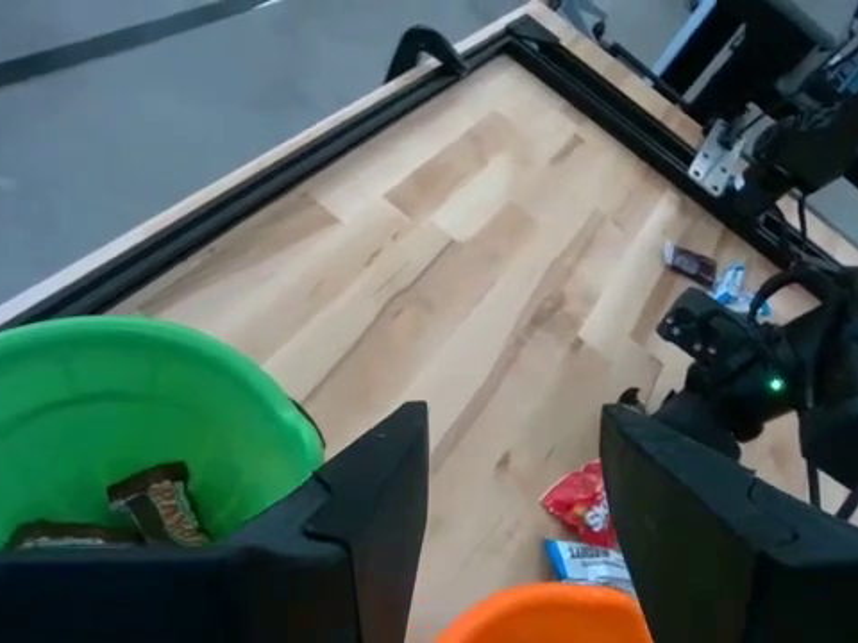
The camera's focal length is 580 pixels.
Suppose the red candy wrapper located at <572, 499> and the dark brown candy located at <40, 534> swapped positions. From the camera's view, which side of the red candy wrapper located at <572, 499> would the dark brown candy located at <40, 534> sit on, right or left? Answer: right
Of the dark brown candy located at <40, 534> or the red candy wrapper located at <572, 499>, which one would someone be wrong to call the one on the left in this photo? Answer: the red candy wrapper
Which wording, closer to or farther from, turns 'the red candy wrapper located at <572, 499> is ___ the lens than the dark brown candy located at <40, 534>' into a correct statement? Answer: farther from
